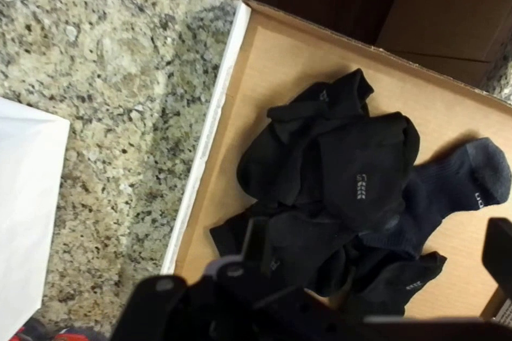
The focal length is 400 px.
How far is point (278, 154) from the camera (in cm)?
38.5
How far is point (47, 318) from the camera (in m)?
0.46
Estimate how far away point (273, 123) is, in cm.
37.9
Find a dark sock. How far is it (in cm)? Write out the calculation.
Pixel: (369, 148)
Endpoints: (366, 119), (377, 230)
Size in the image = √((377 − 366)² + (230 − 119)²) = 112 px
Physical size ≈ 11.2 cm
Depth = focal length × physical size / size in the image = 400 × 11.2 / 112 = 40.0 cm
